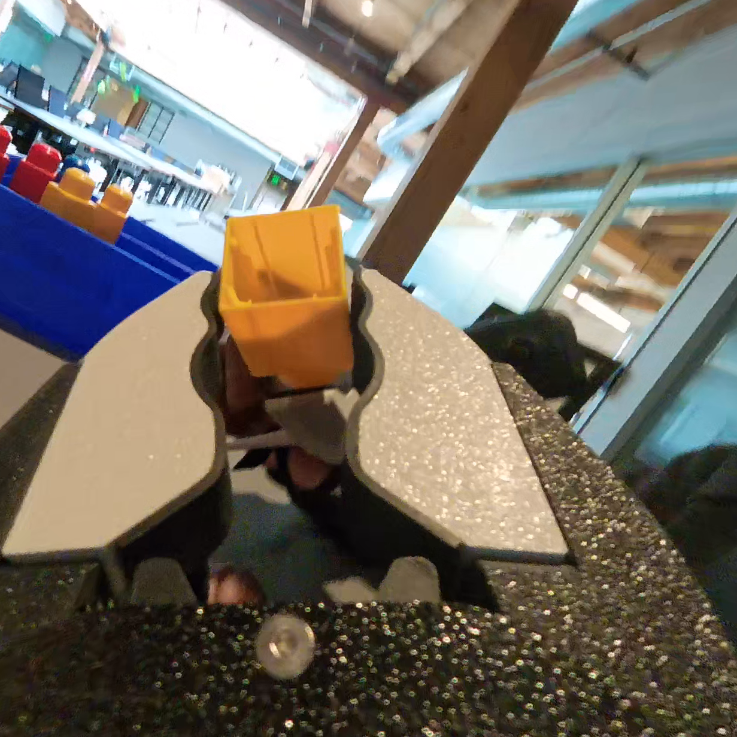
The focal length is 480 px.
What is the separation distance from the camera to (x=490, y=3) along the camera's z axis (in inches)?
151.09

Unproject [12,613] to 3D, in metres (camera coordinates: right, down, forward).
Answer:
(-0.041, 0.028, 0.053)

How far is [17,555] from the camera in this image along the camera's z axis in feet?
0.189

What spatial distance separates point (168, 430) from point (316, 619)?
38 millimetres

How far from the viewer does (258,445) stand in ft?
0.582

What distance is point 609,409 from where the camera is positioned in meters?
2.462

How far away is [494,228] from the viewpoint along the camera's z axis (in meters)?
4.496

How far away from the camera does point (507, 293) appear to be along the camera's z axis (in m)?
3.824

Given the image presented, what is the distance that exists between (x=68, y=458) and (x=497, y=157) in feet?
17.313

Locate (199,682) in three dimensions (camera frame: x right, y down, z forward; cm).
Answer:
(-1.7, 3.0, 4.9)

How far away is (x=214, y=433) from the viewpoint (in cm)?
7.7

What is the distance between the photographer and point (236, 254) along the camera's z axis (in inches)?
4.89

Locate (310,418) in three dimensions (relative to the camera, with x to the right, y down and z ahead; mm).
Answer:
(-20, 15, 154)

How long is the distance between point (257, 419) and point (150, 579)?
0.132 m

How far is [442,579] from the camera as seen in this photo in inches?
2.77
